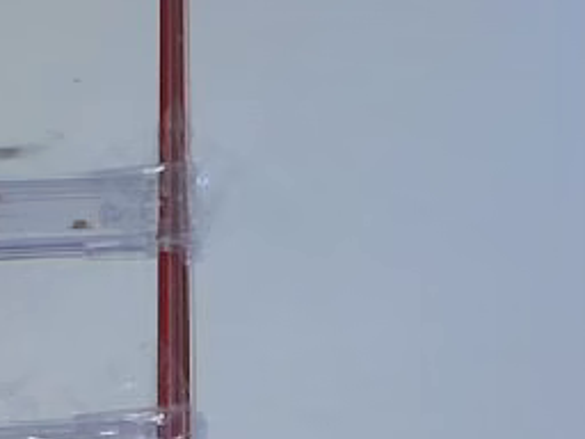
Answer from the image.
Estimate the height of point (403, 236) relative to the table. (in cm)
0.0cm.
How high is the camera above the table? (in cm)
28.8cm.
